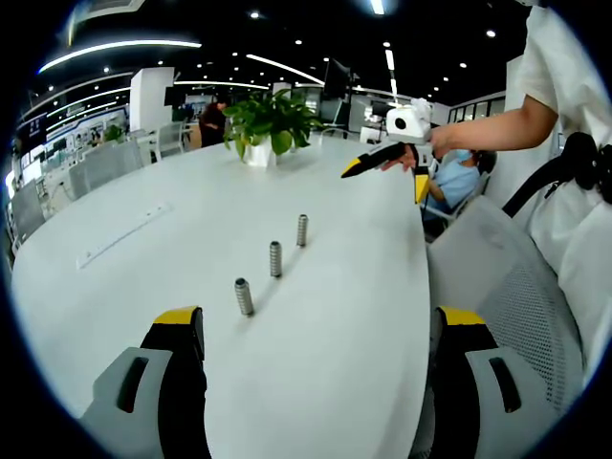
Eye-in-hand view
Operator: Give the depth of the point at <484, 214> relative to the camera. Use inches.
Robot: About 10.0in
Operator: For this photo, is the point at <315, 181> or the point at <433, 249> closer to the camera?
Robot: The point at <433, 249>
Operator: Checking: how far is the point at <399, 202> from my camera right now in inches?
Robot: About 22.5in
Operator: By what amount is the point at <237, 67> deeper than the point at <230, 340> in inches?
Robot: About 167.1in
